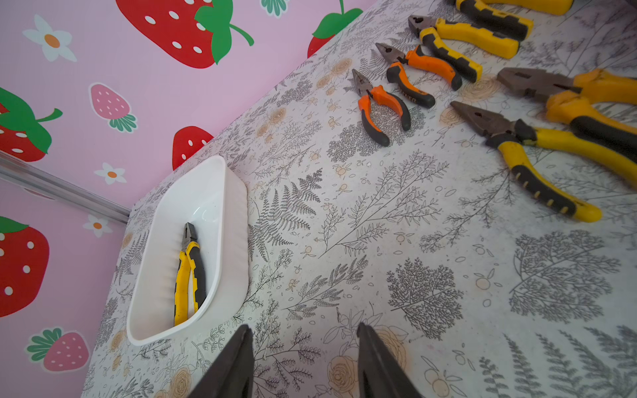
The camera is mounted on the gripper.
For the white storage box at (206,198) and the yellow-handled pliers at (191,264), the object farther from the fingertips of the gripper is the white storage box.
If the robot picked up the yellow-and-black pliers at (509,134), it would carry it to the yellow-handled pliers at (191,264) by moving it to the left in the frame.
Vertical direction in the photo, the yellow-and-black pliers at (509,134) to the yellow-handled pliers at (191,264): down.
